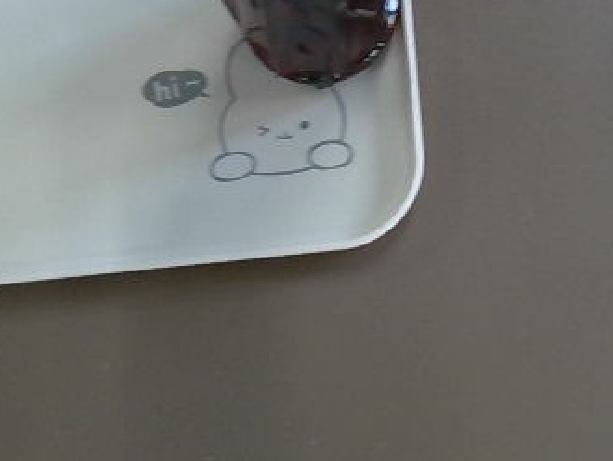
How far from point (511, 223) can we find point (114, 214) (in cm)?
16.5

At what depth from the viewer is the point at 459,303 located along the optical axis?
0.332 m

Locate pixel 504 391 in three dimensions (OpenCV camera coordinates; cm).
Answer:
(7.6, 6.2, 32.1)

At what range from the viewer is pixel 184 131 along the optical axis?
37.1cm

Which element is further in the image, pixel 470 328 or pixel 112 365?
pixel 112 365

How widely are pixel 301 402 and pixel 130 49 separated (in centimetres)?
16.9

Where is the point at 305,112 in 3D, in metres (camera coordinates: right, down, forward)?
(0.000, -0.049, 0.360)

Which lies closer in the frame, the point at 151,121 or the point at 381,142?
the point at 381,142

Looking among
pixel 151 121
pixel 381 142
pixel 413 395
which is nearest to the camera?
pixel 413 395

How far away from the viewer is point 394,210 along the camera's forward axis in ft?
1.118

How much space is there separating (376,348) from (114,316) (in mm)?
110

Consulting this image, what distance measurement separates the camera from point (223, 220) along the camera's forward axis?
35.9cm

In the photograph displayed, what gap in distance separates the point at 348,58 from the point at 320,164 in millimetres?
44

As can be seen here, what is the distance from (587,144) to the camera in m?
0.333

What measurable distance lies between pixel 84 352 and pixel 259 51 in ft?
0.466

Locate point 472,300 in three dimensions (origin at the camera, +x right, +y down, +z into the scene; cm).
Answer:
(6.5, 2.7, 33.1)

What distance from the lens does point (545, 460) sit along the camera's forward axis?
31.3cm

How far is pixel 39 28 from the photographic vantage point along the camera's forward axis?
39.5 cm

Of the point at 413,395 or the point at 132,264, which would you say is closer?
the point at 413,395

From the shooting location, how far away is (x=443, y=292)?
33.4cm

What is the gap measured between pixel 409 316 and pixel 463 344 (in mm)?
24

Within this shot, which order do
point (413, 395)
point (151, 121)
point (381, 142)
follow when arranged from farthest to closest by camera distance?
point (151, 121), point (381, 142), point (413, 395)

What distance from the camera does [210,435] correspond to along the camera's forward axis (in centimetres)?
34.3
